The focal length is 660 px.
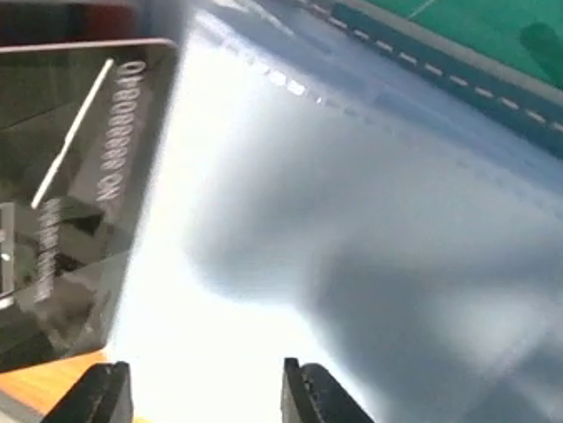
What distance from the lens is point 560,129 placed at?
0.249 feet

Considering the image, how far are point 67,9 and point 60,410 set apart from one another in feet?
0.157

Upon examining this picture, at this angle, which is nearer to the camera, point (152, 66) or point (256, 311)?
point (152, 66)

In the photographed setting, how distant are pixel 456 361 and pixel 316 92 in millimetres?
42

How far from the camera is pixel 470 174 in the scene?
0.248 ft

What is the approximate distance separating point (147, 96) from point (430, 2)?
36 mm

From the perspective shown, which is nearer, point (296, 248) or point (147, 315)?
point (296, 248)

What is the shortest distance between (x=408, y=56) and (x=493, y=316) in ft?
0.110

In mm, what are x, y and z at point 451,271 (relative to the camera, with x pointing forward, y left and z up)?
(84, -21, -7)

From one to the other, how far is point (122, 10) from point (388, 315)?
0.053 metres

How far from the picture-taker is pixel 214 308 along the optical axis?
0.107 m

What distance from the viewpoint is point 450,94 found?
7.7 centimetres

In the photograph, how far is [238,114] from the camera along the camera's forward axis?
0.081 meters

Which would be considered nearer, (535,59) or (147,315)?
(535,59)

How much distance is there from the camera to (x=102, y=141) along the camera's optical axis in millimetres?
85

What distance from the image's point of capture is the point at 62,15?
0.250 ft

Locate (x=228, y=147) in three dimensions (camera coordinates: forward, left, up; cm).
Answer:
(8.5, 0.7, 0.8)

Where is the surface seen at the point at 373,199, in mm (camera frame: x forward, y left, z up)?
(82, -11, 2)

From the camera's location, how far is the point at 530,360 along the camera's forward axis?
0.287 ft

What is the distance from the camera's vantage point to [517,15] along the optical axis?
0.238 feet
